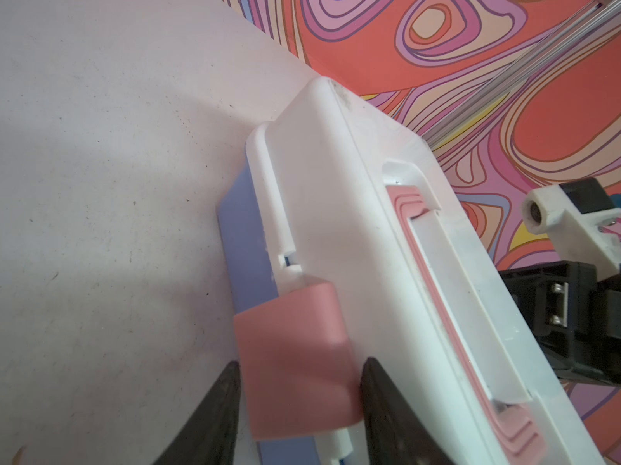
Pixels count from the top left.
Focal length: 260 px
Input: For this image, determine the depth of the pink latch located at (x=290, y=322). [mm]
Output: I'd estimate 101 mm.
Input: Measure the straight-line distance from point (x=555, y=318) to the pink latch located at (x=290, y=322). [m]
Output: Looks like 0.192 m.
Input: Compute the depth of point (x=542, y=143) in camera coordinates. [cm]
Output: Around 58.2 cm.
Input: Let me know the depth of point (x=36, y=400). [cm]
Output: Roughly 10.8 cm.
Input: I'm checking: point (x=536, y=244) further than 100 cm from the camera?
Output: No
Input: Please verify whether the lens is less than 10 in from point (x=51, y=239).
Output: Yes
